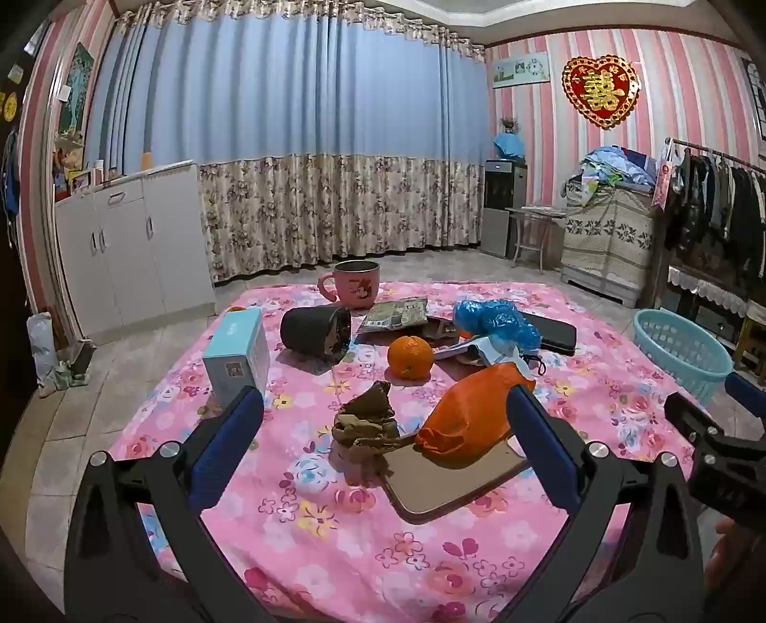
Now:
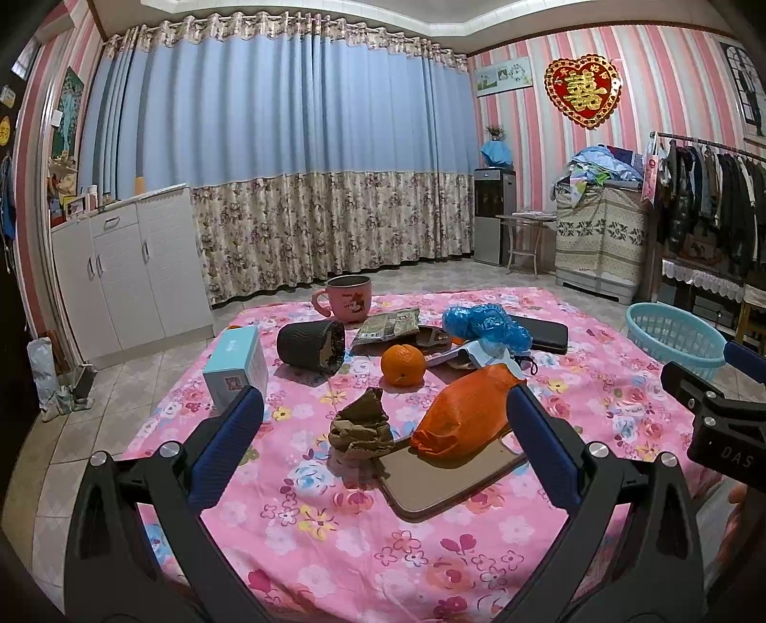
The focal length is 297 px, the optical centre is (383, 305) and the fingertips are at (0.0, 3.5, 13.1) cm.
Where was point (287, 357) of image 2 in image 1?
[290, 342]
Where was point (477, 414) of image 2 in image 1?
[485, 414]
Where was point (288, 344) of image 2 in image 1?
[292, 329]
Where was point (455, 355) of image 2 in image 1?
[464, 350]
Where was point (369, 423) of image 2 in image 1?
[374, 418]
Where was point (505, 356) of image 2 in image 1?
[515, 355]
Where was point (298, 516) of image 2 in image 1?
[298, 513]
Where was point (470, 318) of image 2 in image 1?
[481, 313]
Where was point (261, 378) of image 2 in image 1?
[262, 363]
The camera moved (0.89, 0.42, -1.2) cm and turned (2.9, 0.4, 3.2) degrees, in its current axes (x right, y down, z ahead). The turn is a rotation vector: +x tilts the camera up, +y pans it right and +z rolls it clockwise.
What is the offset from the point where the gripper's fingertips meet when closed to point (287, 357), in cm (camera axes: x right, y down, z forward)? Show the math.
Match in image 1: (290, 342)
Lens distortion: small
With the camera's turn undone = (290, 342) rotated by (-2.9, -0.4, -3.2) degrees = (290, 363)
Parallax in y = 363 - 357 = 6 px, too small to triangulate
Depth ≈ 36.6 cm
Right of the camera ≈ -12.4 cm
Down from the camera ≈ 6.8 cm
Offset = (right, down, depth) - fingertips = (-12.4, 6.8, 36.6) - (0.0, 3.5, 13.1) = (-12.4, 3.3, 23.5) cm
Would closing now pinch that exact spot? no
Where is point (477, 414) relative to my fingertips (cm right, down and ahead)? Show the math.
Match in image 1: (485, 414)
Lens distortion: too large to triangulate
Depth ≈ 23.6 cm
Right of the camera ≈ 8.2 cm
Down from the camera ≈ 9.5 cm
Offset = (right, down, depth) - fingertips = (8.2, 9.5, 23.6) - (0.0, 3.5, 13.1) = (8.2, 6.0, 10.5) cm
Would closing now pinch that exact spot? no
